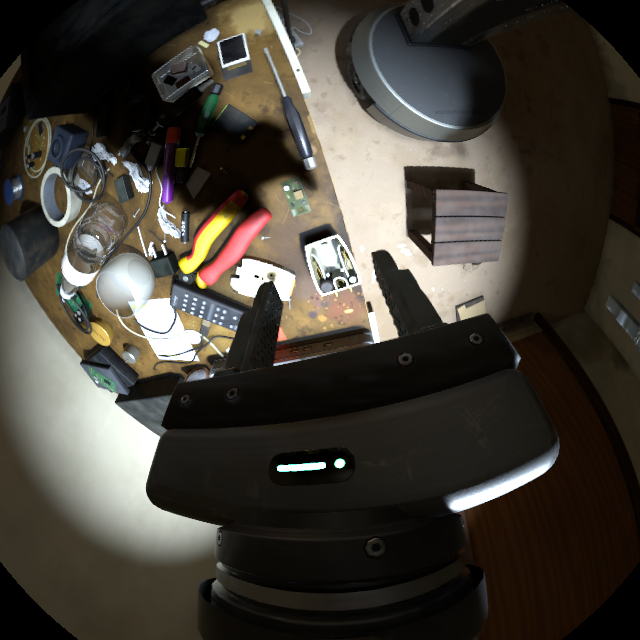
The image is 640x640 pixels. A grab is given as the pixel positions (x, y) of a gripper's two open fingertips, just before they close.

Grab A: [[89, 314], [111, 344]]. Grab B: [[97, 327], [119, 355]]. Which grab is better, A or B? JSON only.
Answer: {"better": "A", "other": "finger_hits_object"}

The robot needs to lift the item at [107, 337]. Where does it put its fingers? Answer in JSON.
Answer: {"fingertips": [[87, 314], [116, 344]]}

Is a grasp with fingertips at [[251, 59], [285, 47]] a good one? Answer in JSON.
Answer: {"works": false, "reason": "off_balance"}

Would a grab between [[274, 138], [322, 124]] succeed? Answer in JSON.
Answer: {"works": true}

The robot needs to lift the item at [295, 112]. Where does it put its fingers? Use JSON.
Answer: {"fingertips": [[272, 111], [306, 100]]}

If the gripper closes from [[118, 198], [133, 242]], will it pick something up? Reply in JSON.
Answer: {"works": false, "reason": "misses"}

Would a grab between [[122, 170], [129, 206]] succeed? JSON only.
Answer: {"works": true}

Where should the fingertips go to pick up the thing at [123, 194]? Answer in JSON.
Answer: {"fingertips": [[120, 161], [133, 215]]}

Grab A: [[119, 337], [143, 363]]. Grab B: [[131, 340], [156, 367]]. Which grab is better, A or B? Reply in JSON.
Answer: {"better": "A", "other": "slips"}

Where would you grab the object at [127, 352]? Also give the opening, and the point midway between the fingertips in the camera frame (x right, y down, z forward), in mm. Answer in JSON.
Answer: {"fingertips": [[122, 342], [142, 359]], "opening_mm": 54, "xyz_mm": [-366, 61, 370]}

